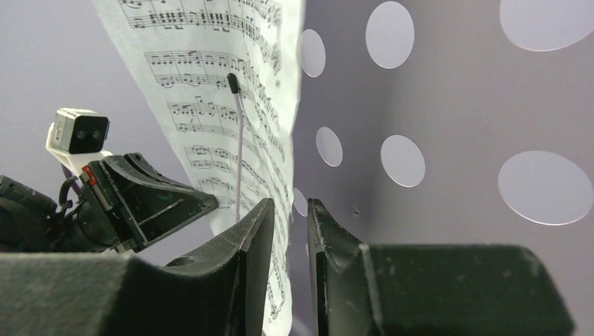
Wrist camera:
(1) What is the depth value of the point at x=22, y=108?
Solution: Approximately 49.3 cm.
(2) What is the depth value of the point at x=452, y=194?
Solution: Approximately 9.8 cm.
(3) What is the depth value of the point at x=316, y=88?
Solution: Approximately 14.1 cm.
(4) What is the depth value of the point at x=335, y=112?
Solution: Approximately 13.6 cm.
(5) What is the depth value of the point at x=548, y=143?
Solution: Approximately 7.1 cm.
(6) What is the depth value of the point at x=404, y=123?
Solution: Approximately 10.5 cm.
